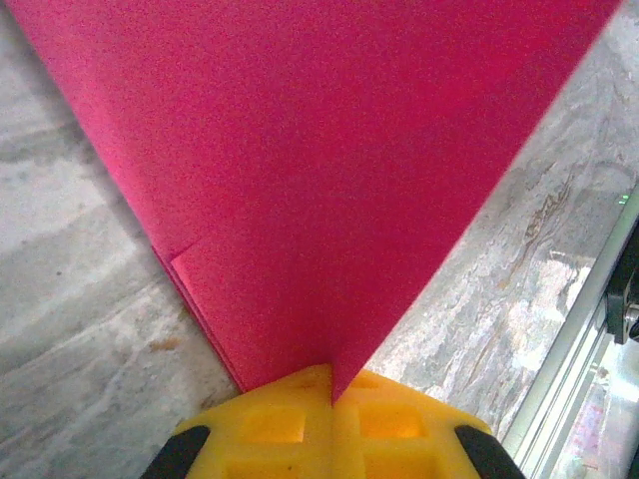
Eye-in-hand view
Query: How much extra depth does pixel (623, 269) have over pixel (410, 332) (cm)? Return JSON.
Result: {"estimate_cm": 16.0}
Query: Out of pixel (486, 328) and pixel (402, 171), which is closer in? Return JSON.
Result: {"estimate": "pixel (402, 171)"}
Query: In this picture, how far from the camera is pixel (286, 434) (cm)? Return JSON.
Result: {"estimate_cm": 7.2}
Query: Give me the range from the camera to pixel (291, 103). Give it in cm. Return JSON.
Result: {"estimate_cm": 7.0}
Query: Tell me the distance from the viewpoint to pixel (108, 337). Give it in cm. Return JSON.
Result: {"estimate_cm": 6.0}
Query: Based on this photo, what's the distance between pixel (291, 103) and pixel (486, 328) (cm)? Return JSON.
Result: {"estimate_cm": 12.2}
